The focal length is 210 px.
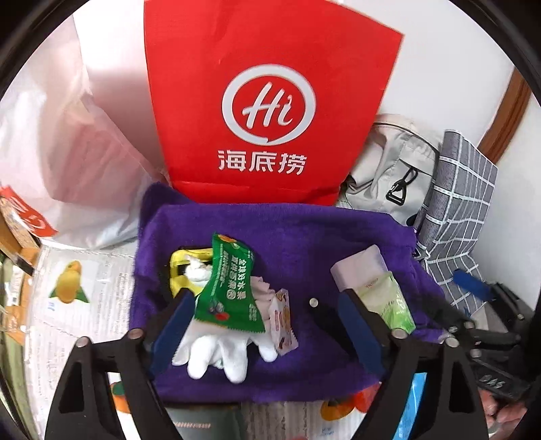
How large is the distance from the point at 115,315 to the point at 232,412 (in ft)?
0.568

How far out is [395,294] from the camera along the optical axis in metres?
0.183

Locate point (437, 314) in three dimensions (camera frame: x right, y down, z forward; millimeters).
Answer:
(226, 104, 191)

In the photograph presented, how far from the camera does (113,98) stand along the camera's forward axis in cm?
19.6

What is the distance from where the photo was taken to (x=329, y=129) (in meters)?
0.184

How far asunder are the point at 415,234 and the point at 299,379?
10.12 inches

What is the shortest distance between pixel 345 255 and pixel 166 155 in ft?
0.846

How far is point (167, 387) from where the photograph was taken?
0.135 metres

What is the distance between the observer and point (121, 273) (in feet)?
0.698

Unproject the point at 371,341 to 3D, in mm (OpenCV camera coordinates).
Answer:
(42, 43, 69)

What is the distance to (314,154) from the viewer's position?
211mm

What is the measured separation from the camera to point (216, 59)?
0.392ft

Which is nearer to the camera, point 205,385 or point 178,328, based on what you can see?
point 178,328

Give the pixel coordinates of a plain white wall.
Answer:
(440,51)

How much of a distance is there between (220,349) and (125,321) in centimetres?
13.5

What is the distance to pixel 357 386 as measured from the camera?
154mm

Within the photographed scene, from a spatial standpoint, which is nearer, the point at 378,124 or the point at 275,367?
the point at 275,367

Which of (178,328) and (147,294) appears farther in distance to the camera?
(147,294)
